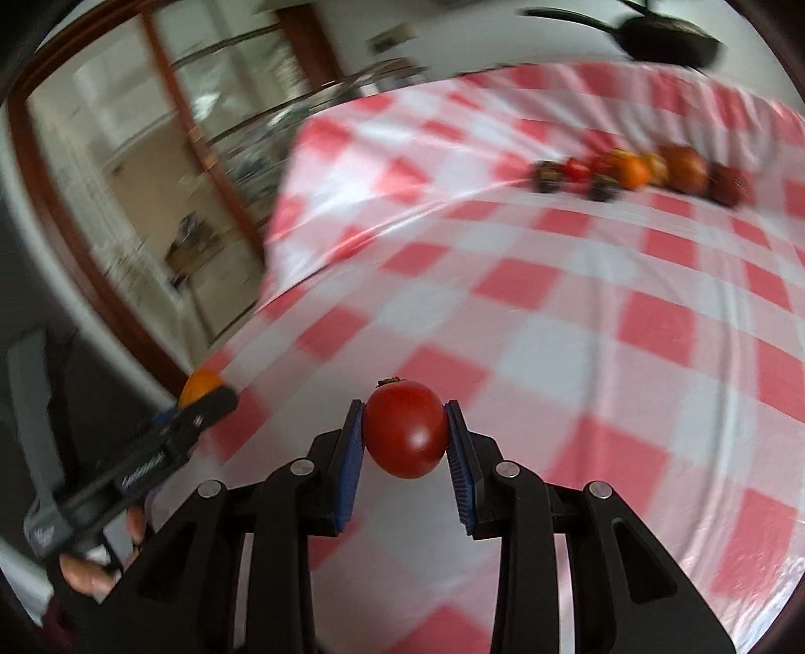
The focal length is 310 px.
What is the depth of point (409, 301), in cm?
25.6
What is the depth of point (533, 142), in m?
0.371
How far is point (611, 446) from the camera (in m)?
0.119
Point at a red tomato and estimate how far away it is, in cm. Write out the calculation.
Pixel: (403, 414)
Edges: (405, 380), (405, 478)
Apparent span = 478 - 380 = 98 px
Physical span ≈ 3.6 cm
Depth = focal length × physical span / apparent span = 310 × 3.6 / 98 = 11.4 cm
